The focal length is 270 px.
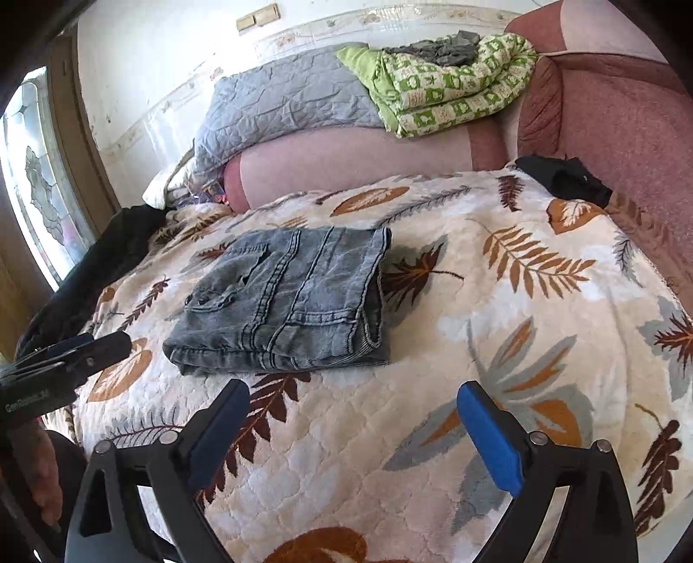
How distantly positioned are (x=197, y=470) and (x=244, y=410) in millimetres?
45

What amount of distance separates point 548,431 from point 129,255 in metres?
0.92

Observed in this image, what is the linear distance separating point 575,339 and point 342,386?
0.641 ft

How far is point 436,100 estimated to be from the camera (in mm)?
396

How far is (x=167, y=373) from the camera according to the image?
0.24 metres

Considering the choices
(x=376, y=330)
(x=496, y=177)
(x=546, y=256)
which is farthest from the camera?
(x=496, y=177)

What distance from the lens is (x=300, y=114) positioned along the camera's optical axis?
0.52 metres

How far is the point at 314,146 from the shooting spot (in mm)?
572

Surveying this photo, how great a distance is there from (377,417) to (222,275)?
0.22 metres

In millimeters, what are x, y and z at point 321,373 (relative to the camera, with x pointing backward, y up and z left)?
(-208, -54, 24)

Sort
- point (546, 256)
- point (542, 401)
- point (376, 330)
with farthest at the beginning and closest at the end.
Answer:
point (546, 256), point (376, 330), point (542, 401)

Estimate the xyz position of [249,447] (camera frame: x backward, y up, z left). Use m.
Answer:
(-0.167, -0.105, 0.075)

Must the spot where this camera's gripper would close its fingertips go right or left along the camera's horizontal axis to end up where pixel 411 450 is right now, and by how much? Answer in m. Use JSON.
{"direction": "right", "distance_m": 0.036}

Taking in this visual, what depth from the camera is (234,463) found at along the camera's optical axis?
15.7 centimetres

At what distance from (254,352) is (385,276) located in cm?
16.0

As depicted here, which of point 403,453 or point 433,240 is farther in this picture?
point 433,240

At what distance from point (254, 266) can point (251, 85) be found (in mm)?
676

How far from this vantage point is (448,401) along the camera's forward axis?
0.528ft

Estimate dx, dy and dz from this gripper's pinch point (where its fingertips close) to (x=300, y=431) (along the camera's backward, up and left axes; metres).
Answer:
(-0.042, -0.052, 0.037)

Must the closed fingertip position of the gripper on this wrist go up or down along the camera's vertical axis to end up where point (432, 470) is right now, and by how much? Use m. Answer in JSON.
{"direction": "down", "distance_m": 0.061}

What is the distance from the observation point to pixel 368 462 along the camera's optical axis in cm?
14.6

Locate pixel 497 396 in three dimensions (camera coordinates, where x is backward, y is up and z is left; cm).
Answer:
(-15.1, -6.1, -9.7)

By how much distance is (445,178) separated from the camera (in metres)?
0.50

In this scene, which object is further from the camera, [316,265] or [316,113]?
[316,113]

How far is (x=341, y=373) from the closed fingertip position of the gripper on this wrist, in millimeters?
77

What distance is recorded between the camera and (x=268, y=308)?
0.23 meters
